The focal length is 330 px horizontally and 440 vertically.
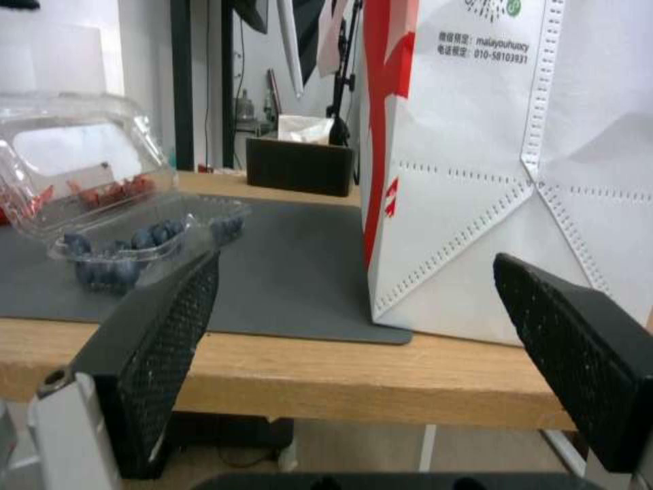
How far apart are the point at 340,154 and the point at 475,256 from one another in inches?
19.05

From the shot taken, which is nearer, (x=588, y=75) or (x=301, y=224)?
(x=588, y=75)

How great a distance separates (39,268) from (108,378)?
32.4cm

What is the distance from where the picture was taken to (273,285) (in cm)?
30.9

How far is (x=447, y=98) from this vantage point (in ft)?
0.695

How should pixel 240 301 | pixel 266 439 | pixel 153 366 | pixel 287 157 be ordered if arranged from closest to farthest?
pixel 153 366 < pixel 240 301 < pixel 287 157 < pixel 266 439

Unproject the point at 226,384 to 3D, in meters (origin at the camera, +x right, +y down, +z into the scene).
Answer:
(-0.061, 0.061, 0.199)

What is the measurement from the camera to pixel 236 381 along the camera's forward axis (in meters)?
0.199

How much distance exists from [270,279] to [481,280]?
0.612 ft

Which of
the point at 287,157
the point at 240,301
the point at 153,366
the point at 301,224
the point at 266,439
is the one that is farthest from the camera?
the point at 266,439

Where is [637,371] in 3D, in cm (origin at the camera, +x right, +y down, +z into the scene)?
(6.3, 1.8, 6.6)

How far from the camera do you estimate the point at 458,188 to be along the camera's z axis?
0.221 meters

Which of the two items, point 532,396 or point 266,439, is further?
point 266,439

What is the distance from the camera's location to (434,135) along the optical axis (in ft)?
0.713

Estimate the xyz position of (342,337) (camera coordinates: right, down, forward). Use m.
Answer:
(0.011, 0.048, 0.239)

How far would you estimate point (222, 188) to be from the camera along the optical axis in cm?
67.5

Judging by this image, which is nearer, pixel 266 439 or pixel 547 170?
pixel 547 170

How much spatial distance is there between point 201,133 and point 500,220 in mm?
1119

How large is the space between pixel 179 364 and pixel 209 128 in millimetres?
1274

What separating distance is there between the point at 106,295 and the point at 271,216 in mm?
273

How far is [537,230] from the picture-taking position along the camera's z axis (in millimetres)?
219

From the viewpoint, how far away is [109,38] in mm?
735

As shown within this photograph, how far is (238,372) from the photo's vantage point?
0.201m
